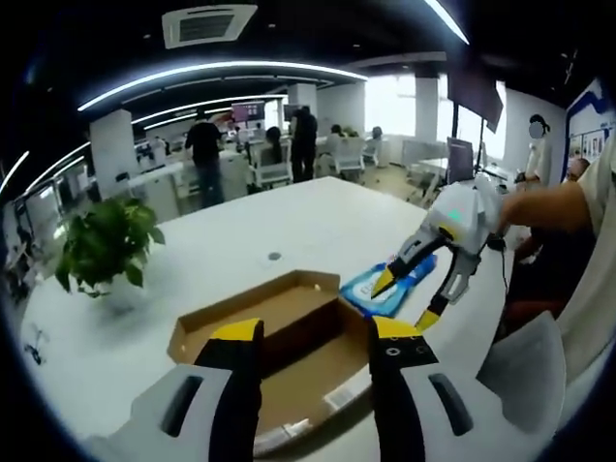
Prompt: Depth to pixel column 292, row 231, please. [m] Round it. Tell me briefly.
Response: 0.7 meters.

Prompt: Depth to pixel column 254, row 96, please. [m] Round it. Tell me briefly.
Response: 5.4 meters.

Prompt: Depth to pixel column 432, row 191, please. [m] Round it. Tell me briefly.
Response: 2.1 meters.

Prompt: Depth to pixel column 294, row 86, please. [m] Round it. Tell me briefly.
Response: 5.2 meters.

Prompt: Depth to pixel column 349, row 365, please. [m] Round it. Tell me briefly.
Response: 0.3 meters.

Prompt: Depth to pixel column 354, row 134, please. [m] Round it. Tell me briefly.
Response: 3.8 meters.

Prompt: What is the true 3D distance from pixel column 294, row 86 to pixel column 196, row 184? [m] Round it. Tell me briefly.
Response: Around 4.8 meters, point to point.

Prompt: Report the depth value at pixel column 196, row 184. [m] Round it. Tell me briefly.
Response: The camera is 2.6 meters from pixel column 196, row 184.

